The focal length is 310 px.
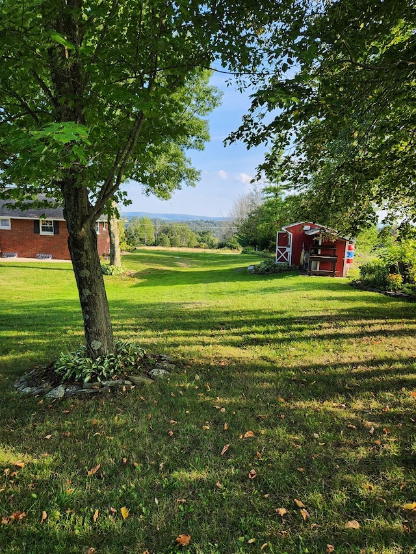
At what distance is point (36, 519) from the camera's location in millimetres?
2244

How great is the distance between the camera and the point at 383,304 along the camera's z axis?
32.8ft

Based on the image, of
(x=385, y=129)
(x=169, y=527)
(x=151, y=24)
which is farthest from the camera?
(x=385, y=129)

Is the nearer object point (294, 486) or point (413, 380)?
point (294, 486)

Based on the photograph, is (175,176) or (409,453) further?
(175,176)

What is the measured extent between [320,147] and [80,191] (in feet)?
13.1

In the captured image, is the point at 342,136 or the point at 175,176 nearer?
the point at 342,136

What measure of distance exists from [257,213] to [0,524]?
128 feet

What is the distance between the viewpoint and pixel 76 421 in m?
3.49

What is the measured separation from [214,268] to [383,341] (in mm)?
21568

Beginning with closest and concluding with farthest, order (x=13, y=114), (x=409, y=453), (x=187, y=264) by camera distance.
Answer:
(x=409, y=453) → (x=13, y=114) → (x=187, y=264)

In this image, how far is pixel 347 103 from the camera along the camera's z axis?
4.10m

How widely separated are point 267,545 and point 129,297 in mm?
12638

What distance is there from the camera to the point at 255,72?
4.37m

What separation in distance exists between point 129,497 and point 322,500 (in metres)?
1.51

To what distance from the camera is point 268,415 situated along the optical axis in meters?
3.62

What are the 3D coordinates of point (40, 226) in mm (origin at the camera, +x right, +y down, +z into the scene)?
(-12069, -3656, 22406)

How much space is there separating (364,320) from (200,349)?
465 centimetres

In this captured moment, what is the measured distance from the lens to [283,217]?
629 centimetres

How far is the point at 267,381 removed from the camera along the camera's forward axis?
14.9ft

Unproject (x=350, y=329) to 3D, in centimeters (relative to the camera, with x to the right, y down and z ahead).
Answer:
(328, 122, 718)

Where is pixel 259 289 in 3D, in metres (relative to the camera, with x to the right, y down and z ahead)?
(2.42, 0.58, 14.72)

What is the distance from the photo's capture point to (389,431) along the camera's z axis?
10.7ft
